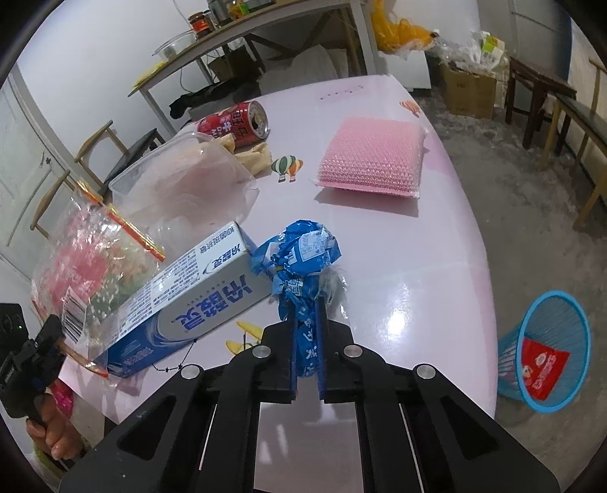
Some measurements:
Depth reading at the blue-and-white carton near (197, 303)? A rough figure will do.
14 cm.
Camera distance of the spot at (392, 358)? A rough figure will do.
12 cm.
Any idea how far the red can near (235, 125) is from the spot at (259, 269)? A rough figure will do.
24 cm.
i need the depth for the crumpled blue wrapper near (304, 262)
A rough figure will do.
11 cm.
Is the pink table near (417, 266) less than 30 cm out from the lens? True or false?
True.
